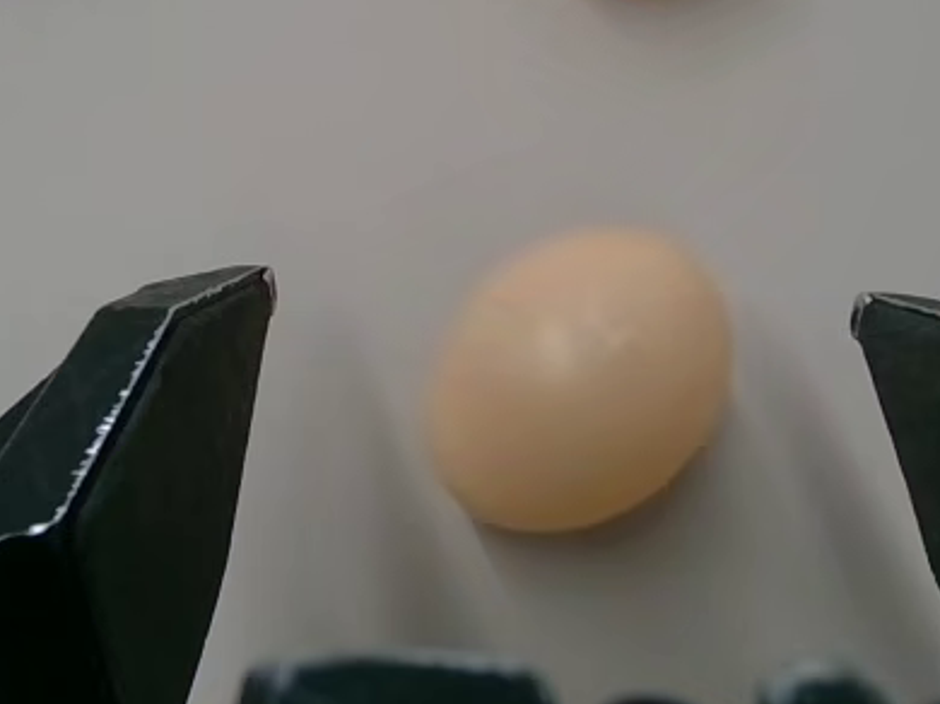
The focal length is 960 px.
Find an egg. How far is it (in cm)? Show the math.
Position in the image: (584, 372)
Edge pixels: (432, 380), (729, 380)
Apparent size = 729 - 432 = 297 px
Real size ≈ 3.8 cm
Distance from the camera = focal length × real size / apparent size = 960 × 3.8 / 297 = 12.3 cm
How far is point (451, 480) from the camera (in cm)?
12.2
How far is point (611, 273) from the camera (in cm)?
12.1
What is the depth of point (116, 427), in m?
0.063
